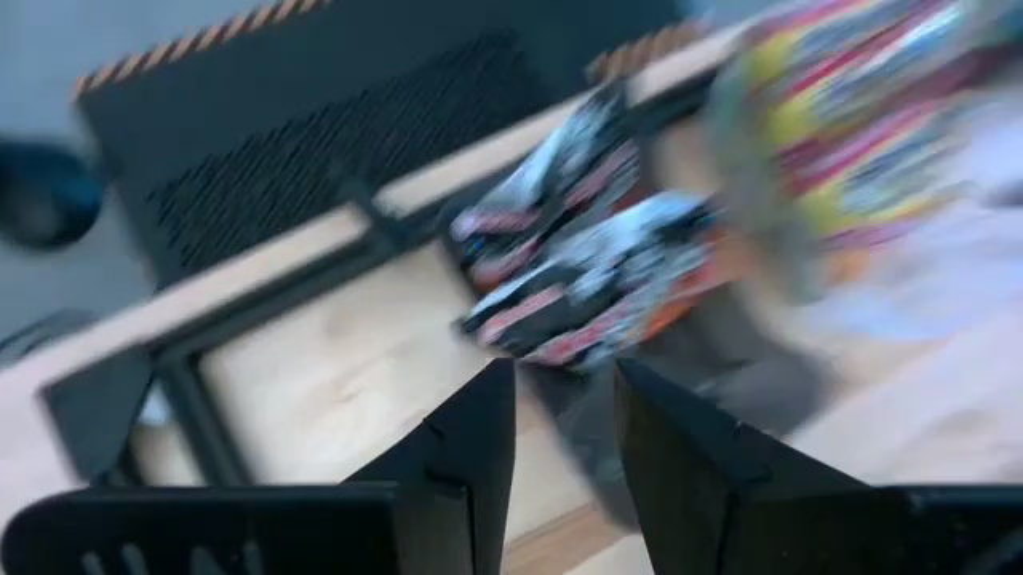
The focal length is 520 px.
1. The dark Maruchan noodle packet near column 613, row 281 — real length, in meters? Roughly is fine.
around 0.12 m
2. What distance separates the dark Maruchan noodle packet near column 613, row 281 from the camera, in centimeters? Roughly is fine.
Close to 24 cm.
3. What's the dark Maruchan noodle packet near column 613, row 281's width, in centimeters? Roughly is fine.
It measures about 6 cm.
